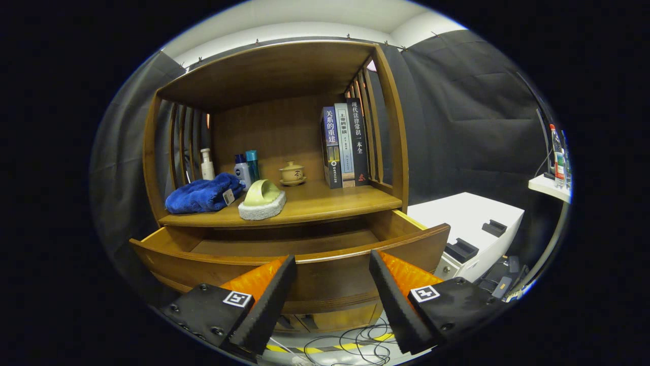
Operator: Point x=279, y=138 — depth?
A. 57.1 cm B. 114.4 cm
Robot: A. 57.1 cm
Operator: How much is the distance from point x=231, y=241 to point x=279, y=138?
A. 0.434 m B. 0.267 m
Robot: A. 0.434 m
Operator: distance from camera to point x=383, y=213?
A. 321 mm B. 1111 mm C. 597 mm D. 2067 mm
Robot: A. 321 mm
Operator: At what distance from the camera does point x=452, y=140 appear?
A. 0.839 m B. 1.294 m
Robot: A. 0.839 m
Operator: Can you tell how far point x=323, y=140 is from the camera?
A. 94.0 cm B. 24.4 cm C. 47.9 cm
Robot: C. 47.9 cm
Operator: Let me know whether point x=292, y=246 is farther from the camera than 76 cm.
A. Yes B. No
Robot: B. No
